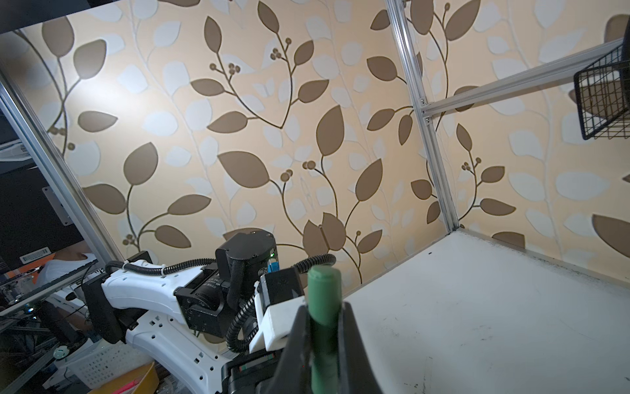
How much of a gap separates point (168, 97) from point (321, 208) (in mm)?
521

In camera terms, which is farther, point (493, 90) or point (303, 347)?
point (493, 90)

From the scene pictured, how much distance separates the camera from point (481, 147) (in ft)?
2.069

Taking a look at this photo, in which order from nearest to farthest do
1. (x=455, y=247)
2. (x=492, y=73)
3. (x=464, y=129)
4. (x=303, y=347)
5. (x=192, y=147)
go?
1. (x=303, y=347)
2. (x=492, y=73)
3. (x=192, y=147)
4. (x=464, y=129)
5. (x=455, y=247)

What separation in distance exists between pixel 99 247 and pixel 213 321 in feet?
1.774

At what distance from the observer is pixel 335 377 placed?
3.43 inches

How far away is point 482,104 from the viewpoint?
58.3 centimetres

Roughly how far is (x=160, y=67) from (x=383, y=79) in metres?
0.651

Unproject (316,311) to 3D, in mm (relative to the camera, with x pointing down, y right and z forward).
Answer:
(42, -2, 83)

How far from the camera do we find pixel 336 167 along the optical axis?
731 millimetres

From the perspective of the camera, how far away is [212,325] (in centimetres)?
27.1

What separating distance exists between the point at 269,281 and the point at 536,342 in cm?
52.6

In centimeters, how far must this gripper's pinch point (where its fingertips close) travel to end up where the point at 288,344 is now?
2.7

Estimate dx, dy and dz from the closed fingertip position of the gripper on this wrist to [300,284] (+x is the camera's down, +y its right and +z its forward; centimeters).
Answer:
(1.9, -1.7, 8.2)

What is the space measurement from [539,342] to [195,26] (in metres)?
1.008

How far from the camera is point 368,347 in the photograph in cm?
52.0

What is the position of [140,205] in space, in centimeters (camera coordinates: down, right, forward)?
(3.6, -50.1, 60.4)

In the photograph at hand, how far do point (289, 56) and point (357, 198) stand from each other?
468 millimetres

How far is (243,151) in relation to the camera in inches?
25.73

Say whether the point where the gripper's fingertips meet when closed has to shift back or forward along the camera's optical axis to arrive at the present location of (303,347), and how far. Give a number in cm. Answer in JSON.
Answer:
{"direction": "back", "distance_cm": 2.6}

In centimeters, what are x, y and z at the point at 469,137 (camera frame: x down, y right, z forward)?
(-15.0, 43.7, 65.9)

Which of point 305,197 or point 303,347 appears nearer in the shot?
point 303,347

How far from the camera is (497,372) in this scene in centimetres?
38.5

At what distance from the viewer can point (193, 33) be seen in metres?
0.585

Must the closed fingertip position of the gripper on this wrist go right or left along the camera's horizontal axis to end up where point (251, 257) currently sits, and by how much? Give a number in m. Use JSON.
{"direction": "left", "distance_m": 0.077}

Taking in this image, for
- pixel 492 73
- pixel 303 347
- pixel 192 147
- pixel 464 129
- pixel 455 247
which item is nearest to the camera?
pixel 303 347

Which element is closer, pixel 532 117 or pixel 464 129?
pixel 532 117
